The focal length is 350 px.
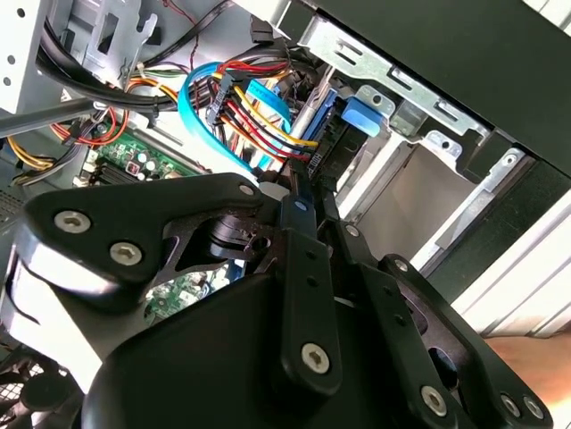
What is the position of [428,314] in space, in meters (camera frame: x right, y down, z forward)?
(0.043, 0.030, 0.105)

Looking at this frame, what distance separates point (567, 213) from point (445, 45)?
290 millimetres

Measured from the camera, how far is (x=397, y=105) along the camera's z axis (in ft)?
0.501

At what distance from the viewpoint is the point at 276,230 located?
11.0cm

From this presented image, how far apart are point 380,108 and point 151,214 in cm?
10.7

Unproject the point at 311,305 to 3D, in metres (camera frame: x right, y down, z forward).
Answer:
(0.006, 0.020, 0.077)

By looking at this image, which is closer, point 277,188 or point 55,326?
point 55,326

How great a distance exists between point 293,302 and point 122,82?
0.241 m

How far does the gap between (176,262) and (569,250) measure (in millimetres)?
386

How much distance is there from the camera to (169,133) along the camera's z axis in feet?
1.047

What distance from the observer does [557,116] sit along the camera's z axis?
130 millimetres

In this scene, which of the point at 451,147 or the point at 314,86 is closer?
the point at 451,147

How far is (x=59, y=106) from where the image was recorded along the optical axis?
249 millimetres

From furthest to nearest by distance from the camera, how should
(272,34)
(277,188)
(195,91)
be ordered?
1. (195,91)
2. (272,34)
3. (277,188)

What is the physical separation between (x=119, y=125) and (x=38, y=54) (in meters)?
0.132

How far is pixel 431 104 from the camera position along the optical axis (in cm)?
13.7

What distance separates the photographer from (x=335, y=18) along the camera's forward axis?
12.5 centimetres

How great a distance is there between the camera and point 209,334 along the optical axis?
0.068 metres

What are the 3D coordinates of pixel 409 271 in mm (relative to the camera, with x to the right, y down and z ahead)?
(42, 20, 120)

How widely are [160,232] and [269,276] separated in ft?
0.097

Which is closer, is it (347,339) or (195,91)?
(347,339)

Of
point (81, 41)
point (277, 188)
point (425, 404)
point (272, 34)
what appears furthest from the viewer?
point (81, 41)

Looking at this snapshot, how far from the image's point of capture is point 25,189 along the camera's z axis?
329mm
